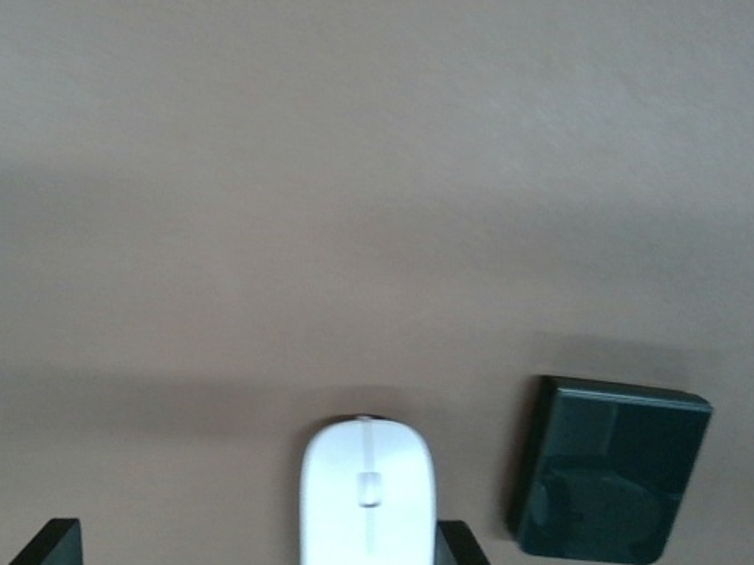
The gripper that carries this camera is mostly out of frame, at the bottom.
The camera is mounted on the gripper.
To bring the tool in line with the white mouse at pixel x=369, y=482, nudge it right.
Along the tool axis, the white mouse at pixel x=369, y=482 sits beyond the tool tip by 8.8 cm.
